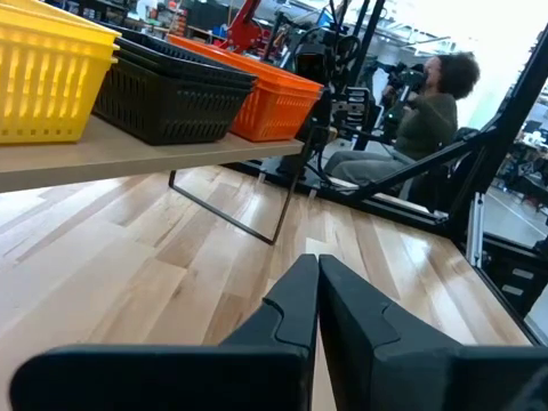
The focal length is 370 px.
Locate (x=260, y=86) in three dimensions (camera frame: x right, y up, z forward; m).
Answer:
(-0.012, 0.113, 0.352)

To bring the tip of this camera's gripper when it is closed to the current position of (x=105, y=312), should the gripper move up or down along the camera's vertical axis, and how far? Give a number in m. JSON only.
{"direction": "down", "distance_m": 0.071}

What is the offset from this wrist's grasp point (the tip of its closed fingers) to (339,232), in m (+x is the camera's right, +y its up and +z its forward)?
(0.099, -0.026, 0.522)

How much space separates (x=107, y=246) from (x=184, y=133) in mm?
183

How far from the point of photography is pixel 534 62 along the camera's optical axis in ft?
2.05

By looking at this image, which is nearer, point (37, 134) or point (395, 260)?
point (37, 134)

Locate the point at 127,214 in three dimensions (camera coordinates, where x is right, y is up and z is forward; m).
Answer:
(-0.187, -0.011, 0.481)

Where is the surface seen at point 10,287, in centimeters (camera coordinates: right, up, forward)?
(-22.0, -6.8, 31.6)

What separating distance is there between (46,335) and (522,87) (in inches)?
30.75

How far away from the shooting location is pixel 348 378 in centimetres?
7.1

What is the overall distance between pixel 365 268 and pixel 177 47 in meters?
0.38

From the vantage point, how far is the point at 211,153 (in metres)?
0.32

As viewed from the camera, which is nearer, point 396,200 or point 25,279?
point 25,279

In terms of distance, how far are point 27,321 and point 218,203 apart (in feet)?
1.09

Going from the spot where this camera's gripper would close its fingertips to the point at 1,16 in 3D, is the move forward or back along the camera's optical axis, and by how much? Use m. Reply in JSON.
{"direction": "forward", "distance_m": 0.058}

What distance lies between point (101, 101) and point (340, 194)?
0.55 m

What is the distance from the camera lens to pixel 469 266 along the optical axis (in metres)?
0.66

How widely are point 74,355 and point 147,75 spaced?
25.7cm

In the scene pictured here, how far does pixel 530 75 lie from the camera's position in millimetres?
634

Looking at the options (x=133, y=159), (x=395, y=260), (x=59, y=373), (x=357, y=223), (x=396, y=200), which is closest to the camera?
(x=59, y=373)

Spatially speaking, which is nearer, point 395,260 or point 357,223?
point 395,260

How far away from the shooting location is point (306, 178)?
767mm

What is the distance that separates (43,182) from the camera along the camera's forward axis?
8.07 inches

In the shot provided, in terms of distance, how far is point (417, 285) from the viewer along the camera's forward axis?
52.9cm

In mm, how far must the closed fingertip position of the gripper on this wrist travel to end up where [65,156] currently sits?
183

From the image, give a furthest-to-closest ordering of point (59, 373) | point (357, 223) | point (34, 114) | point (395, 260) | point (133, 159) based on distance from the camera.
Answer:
point (357, 223) → point (395, 260) → point (133, 159) → point (34, 114) → point (59, 373)

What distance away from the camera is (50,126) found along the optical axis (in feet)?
0.70
